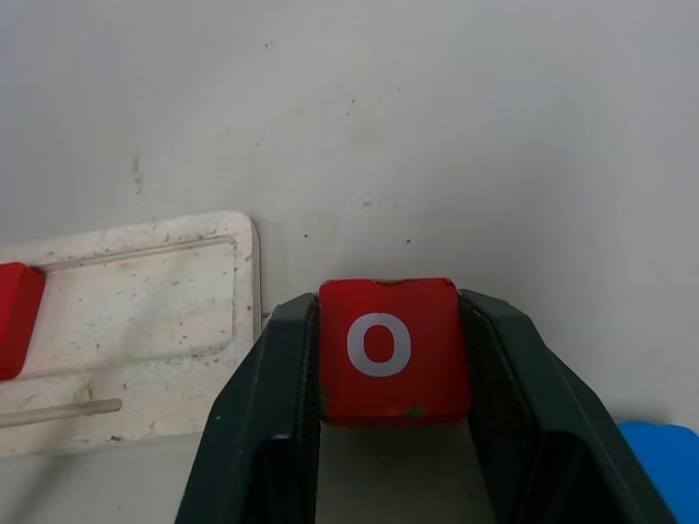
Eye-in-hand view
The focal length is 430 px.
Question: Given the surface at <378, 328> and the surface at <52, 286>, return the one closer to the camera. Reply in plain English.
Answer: Of the surface at <378, 328> and the surface at <52, 286>, the shallower in depth is the surface at <378, 328>.

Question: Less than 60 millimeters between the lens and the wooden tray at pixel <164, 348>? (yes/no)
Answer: no

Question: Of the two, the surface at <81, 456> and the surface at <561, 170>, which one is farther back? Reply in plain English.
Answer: Looking at the surface at <81, 456> and the surface at <561, 170>, the one further back is the surface at <561, 170>.

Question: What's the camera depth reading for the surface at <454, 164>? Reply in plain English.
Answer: The surface at <454, 164> sits 123 millimeters from the camera.

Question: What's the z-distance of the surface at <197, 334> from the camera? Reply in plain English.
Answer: From the lens, the surface at <197, 334> is about 107 millimeters away.

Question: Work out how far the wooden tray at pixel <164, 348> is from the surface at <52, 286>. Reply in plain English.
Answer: In the real scene, the wooden tray at pixel <164, 348> and the surface at <52, 286> are separated by 41 millimeters, point to point.

